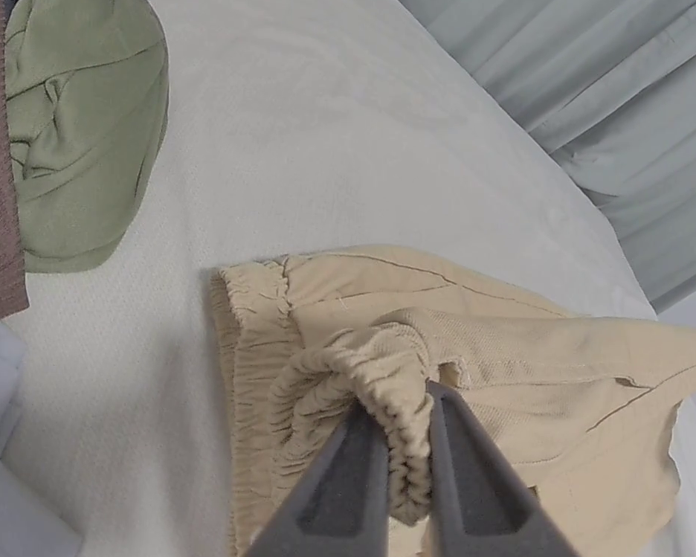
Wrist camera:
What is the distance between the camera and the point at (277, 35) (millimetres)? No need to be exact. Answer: around 309 mm
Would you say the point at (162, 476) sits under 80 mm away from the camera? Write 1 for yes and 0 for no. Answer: 0
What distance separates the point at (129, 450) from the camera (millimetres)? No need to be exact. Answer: around 123 mm
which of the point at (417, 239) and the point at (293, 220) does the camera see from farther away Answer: the point at (417, 239)
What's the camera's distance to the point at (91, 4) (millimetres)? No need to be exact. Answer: around 127 mm
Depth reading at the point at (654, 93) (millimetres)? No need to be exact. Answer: around 928 mm
